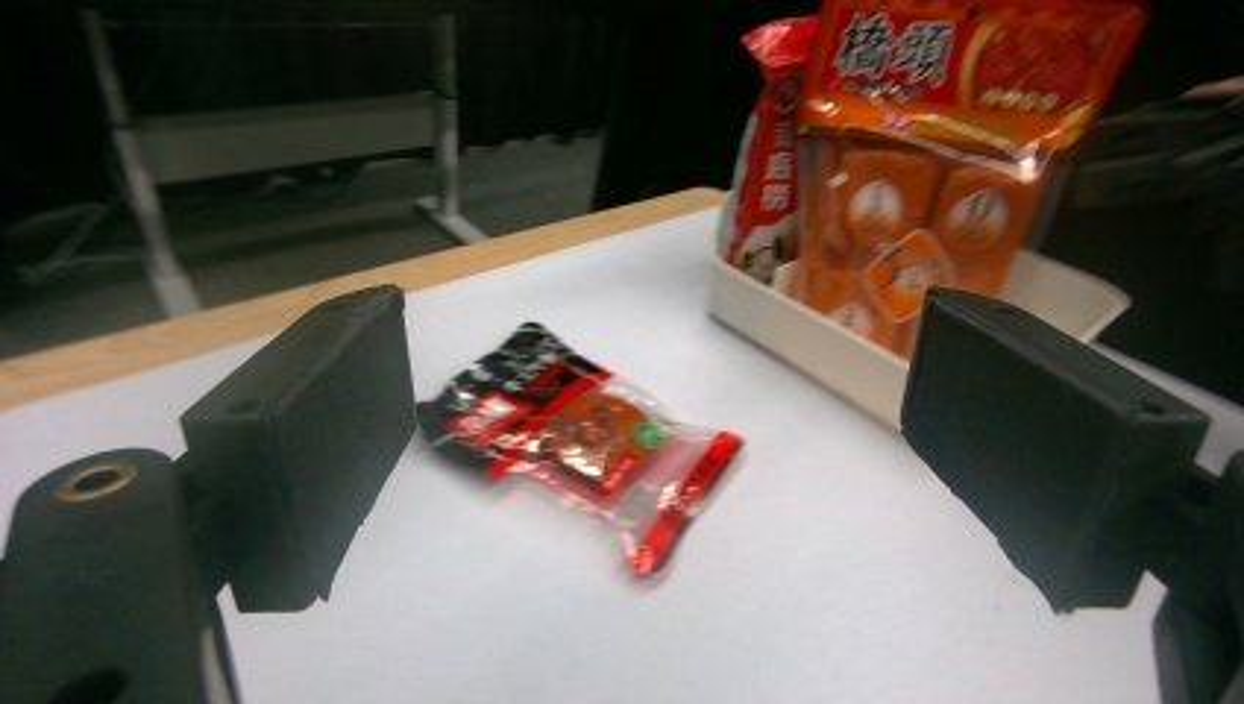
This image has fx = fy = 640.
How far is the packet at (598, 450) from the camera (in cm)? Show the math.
Actual size ≈ 15.4 cm
Opposite edges: (467, 370), (697, 511)
Apparent size = √((697 − 467)² + (511 − 370)²) = 270 px
Distance from the camera = focal length × actual size ÷ apparent size = 640 × 15.4 ÷ 270 = 36.5 cm
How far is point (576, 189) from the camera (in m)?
2.327
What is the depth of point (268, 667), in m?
0.235
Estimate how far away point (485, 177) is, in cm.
229.5
